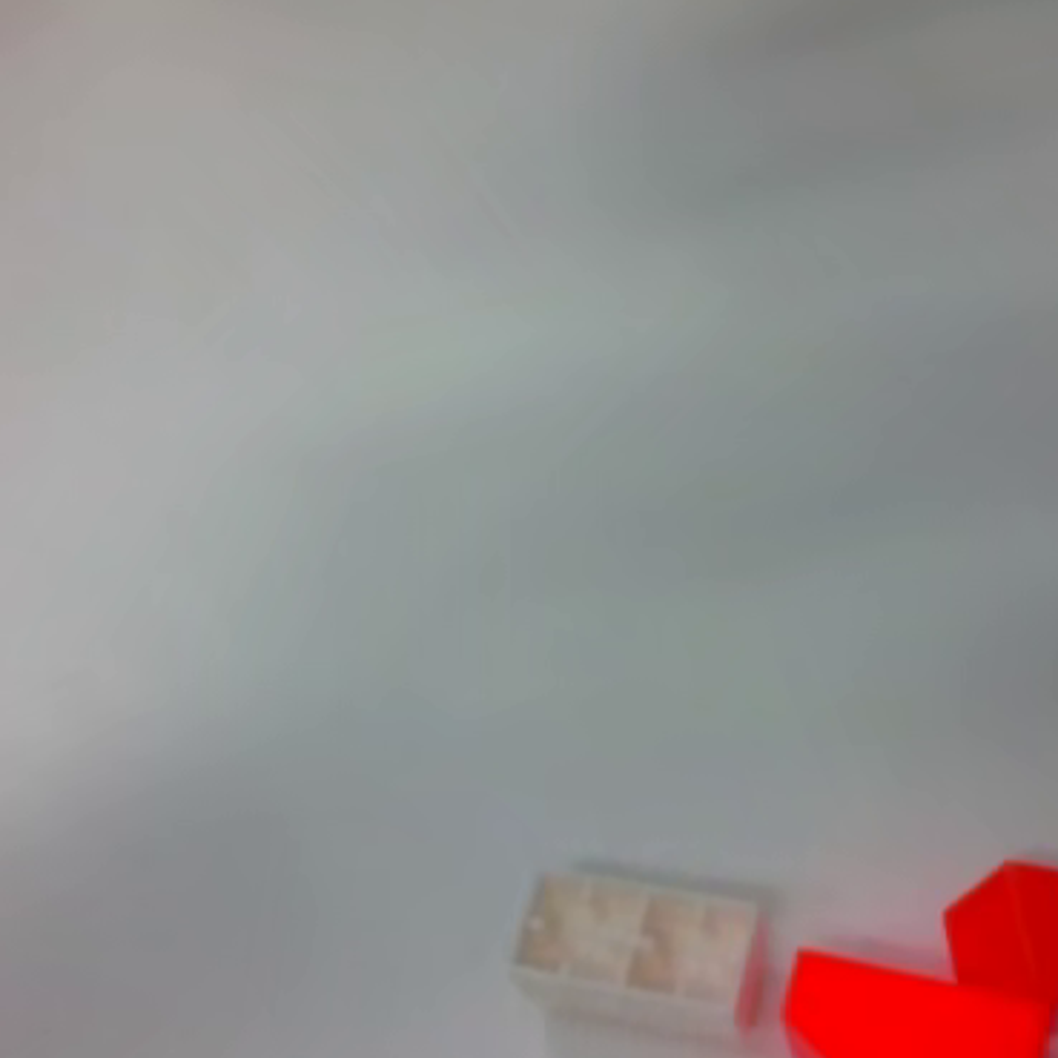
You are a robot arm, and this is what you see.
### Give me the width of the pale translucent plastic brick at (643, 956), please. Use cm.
I'd put it at 1.8 cm.

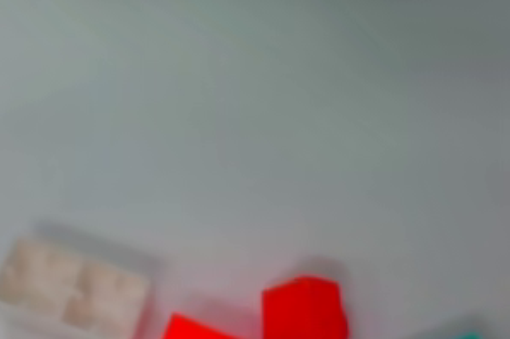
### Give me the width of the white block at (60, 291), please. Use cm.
I'd put it at 1.7 cm.

